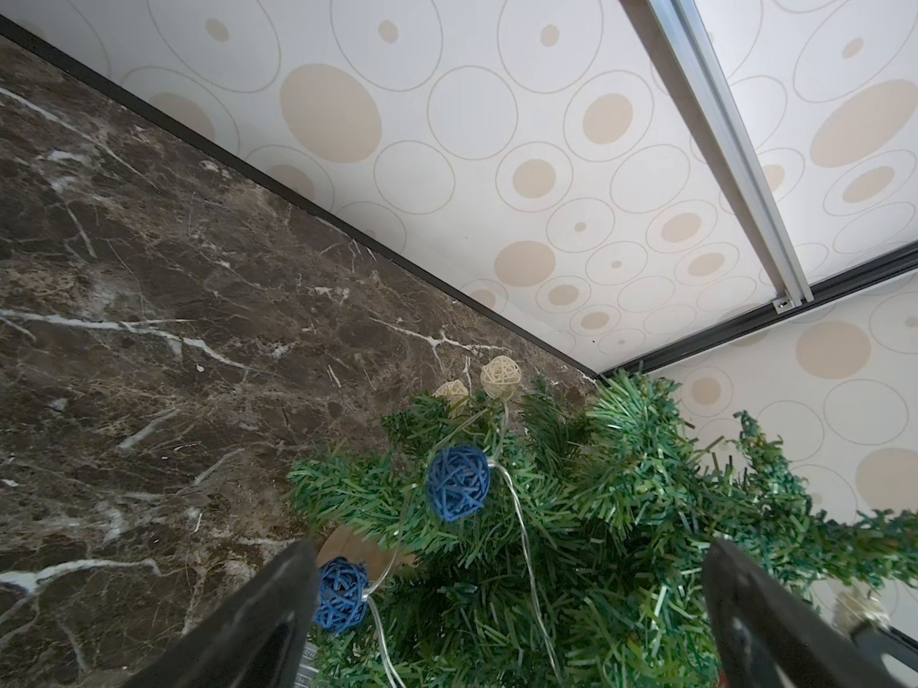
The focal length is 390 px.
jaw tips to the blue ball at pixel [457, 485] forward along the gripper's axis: 6 cm.
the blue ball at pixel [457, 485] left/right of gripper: Left.
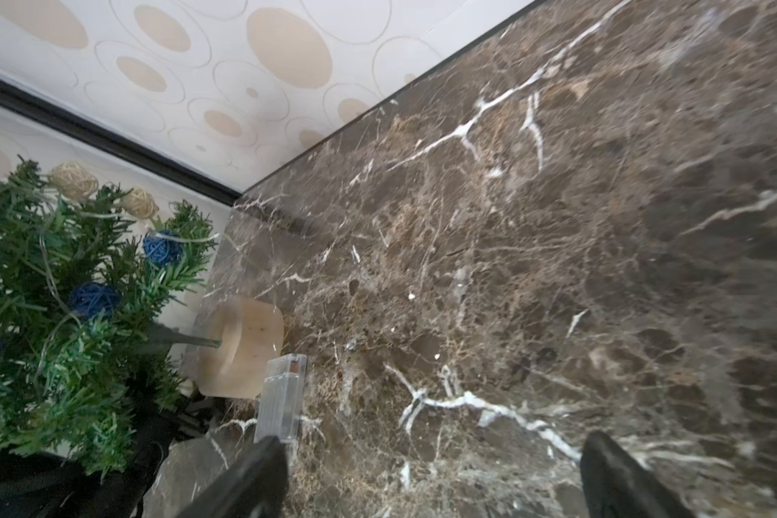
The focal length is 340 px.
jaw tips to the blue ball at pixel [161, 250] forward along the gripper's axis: 20 cm.
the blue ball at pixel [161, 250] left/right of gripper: Left.
